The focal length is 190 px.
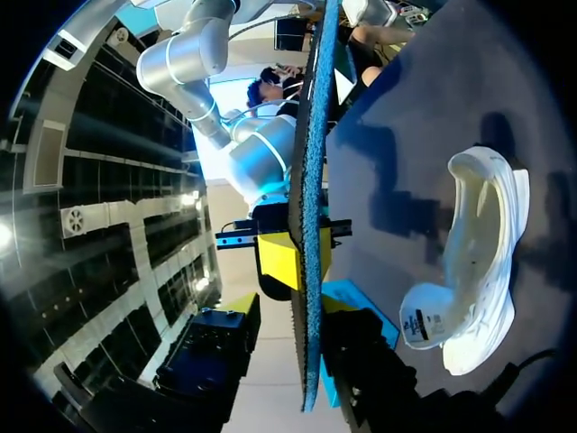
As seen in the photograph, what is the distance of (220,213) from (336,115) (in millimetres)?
1761

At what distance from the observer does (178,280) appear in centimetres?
497.2

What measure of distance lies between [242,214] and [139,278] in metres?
3.503

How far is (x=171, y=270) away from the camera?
15.535ft

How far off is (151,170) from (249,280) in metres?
4.078

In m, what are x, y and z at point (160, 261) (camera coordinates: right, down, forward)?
(-3.452, 1.097, 4.294)

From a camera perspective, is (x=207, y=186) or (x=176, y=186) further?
(x=176, y=186)

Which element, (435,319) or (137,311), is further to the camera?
(137,311)

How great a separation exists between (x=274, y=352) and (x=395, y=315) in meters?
2.117

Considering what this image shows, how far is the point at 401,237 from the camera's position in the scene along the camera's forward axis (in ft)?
1.221

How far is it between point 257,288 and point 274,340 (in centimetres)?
78.5

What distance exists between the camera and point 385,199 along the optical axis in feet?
1.436

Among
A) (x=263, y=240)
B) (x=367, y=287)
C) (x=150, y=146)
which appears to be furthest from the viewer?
(x=150, y=146)

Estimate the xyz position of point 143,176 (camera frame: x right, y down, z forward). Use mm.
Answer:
(-3662, -1140, 3790)

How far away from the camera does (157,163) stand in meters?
4.162

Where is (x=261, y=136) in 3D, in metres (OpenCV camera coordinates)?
(-0.046, -0.155, 0.326)

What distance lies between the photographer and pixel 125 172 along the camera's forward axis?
10.376ft

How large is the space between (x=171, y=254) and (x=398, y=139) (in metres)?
5.896

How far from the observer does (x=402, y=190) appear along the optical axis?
0.362 m

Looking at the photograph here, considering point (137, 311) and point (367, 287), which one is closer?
point (367, 287)

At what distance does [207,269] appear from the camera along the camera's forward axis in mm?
6331

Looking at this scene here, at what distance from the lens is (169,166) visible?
464.7 centimetres

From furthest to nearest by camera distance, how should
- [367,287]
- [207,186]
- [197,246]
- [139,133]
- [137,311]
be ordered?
[197,246], [139,133], [137,311], [207,186], [367,287]
